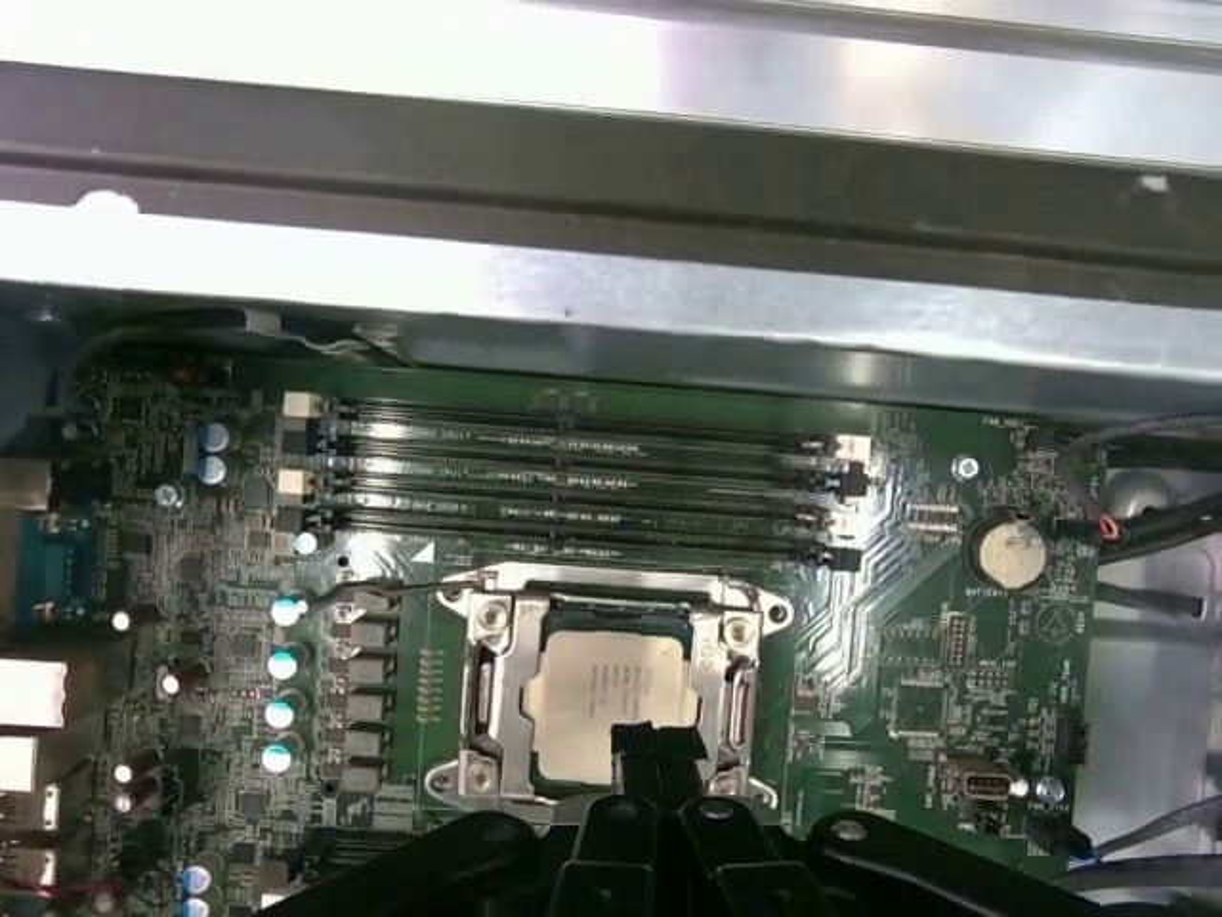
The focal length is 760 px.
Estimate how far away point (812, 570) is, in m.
0.224
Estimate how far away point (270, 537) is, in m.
0.217
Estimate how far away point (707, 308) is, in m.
0.070
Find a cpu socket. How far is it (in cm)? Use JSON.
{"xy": [579, 650], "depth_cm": 21.4}
